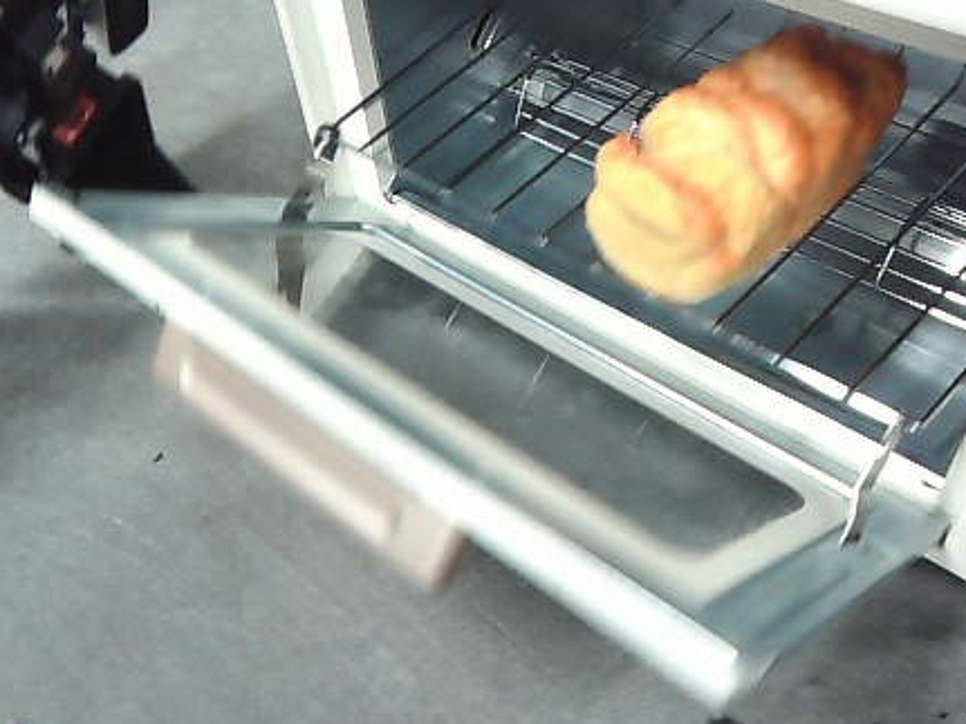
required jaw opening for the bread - 58 mm
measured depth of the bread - 308 mm
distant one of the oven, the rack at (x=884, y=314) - the oven
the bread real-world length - 109 mm
